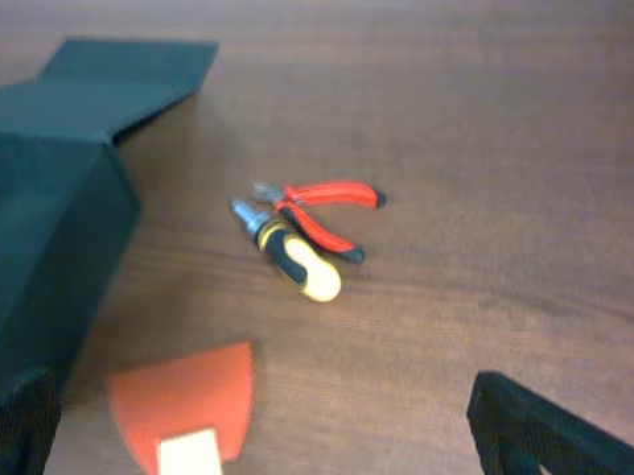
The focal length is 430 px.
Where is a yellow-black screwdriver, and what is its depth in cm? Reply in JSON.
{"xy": [312, 272], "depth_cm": 29.3}
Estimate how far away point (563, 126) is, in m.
0.383
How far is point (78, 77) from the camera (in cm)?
49.1
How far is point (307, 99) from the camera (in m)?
0.433
